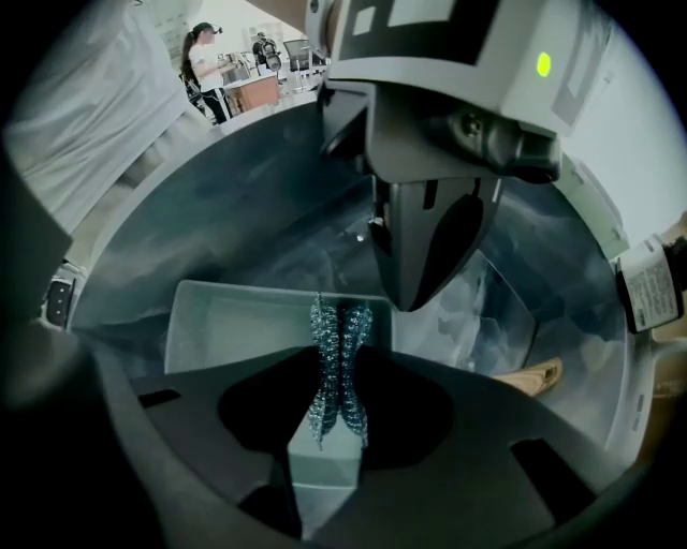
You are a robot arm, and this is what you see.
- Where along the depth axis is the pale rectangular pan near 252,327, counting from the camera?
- 14.3 cm.
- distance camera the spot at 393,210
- 6.2 cm.
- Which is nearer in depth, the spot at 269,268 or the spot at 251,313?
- The spot at 251,313.
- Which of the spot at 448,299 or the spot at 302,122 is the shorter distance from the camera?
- The spot at 302,122.
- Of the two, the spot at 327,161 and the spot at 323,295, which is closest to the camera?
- The spot at 323,295.
